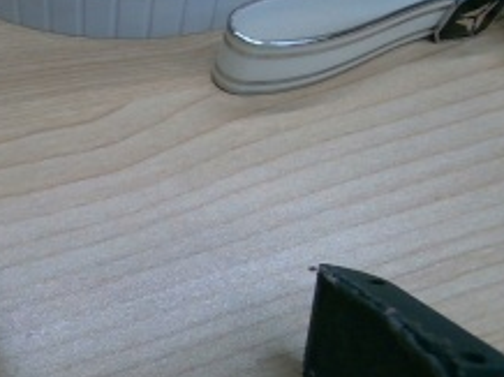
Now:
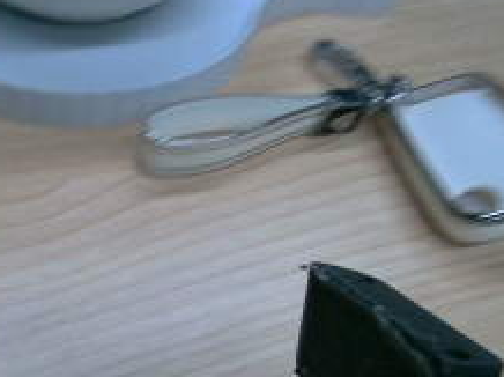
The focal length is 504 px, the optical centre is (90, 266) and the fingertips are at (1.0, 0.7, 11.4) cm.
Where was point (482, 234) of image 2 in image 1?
out of view
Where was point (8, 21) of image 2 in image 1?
out of view
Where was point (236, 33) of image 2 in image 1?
out of view
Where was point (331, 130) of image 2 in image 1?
[457, 31]
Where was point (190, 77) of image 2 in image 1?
out of view
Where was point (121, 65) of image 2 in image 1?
out of view
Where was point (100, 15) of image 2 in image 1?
out of view
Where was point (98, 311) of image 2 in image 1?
[180, 254]
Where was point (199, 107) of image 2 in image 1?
[295, 0]
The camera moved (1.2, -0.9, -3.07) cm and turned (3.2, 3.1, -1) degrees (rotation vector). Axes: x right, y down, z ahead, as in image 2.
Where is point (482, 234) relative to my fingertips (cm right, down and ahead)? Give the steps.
Match in image 1: out of view, so can't triangulate
Depth by eye ~ 16.1 cm
Right of the camera ~ 12.7 cm
Down from the camera ~ -1.0 cm
Offset = (right, down, depth) - fingertips = (12.7, -1.0, 16.1) - (1.0, 0.7, 11.4) = (11.7, -1.7, 4.7) cm
Between the fingers? no
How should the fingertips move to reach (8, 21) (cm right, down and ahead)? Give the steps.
Match in image 1: out of view, so can't triangulate
Depth by eye ~ 20.0 cm
Right of the camera = (x - centre x) * depth / focal length = (8 - 90) * 20.0 / 504 = -3.3 cm
Down from the camera = (y - centre y) * depth / focal length = (21 - 266) * 20.0 / 504 = -9.7 cm
Offset = (right, down, depth) - fingertips = (-3.3, -9.7, 20.0) - (1.0, 0.7, 11.4) = (-4.3, -10.4, 8.6) cm
Between the fingers? no
